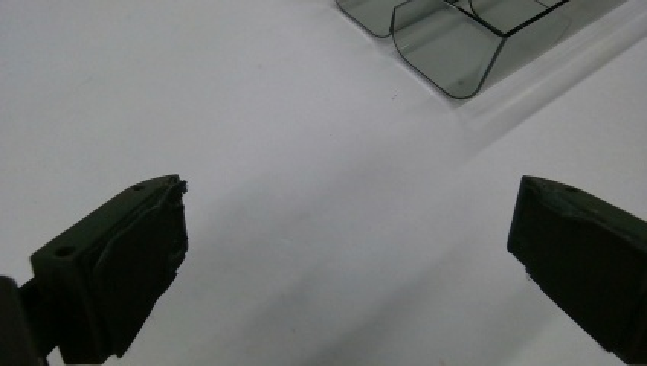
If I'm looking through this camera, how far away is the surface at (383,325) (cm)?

12.4

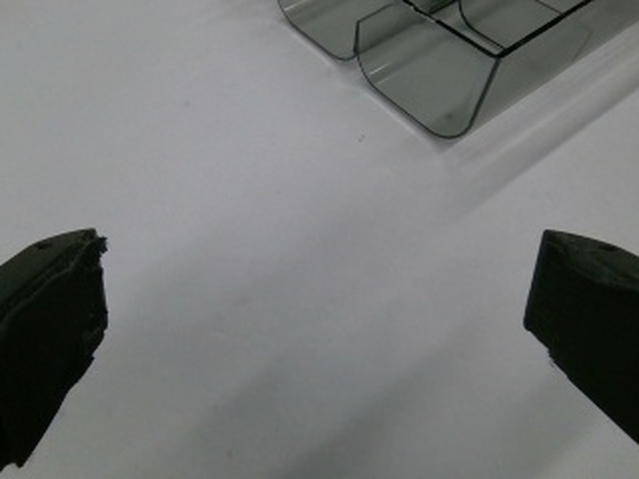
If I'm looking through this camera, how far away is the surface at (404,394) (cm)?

13.1

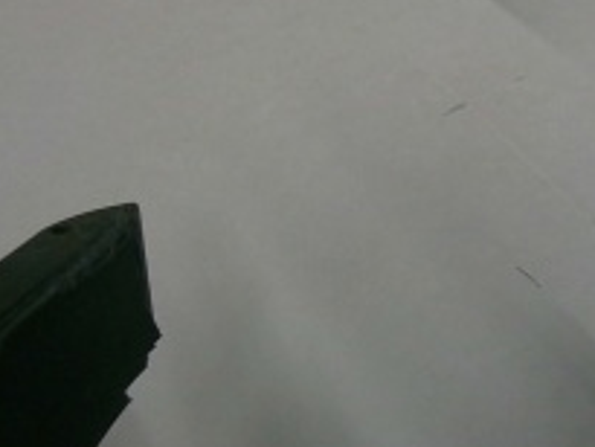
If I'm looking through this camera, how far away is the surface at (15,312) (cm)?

6.6

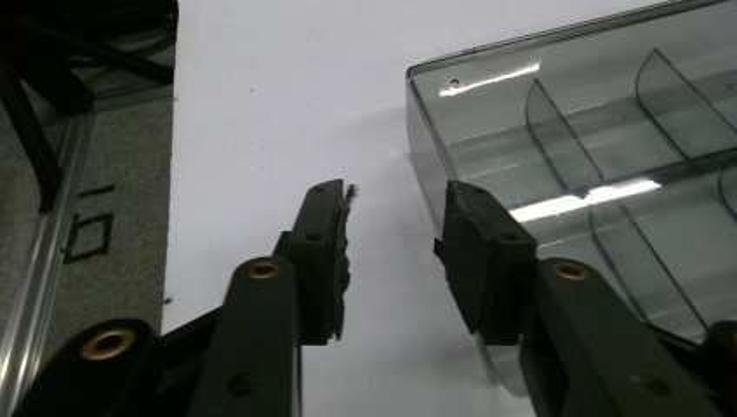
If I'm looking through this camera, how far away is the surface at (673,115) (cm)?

18.9

